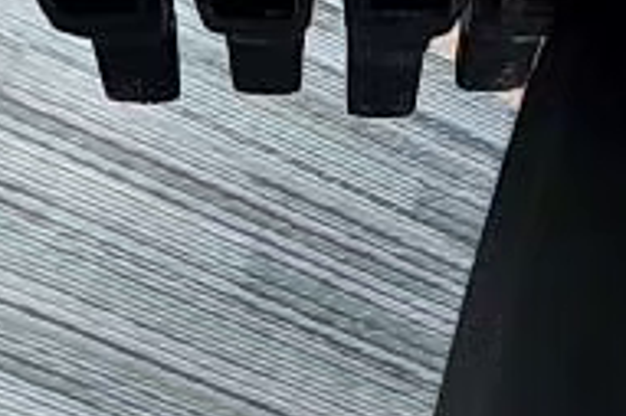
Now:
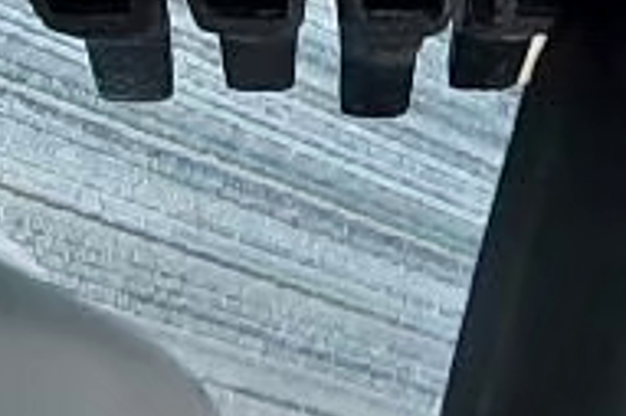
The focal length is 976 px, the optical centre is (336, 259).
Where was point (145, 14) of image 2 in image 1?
on the gripper
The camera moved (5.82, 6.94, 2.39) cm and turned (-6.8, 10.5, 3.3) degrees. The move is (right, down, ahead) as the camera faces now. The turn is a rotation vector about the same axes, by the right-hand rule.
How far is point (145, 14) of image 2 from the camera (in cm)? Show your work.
Match in image 1: it moves with the camera, so can't triangulate
Depth ~ 12.6 cm
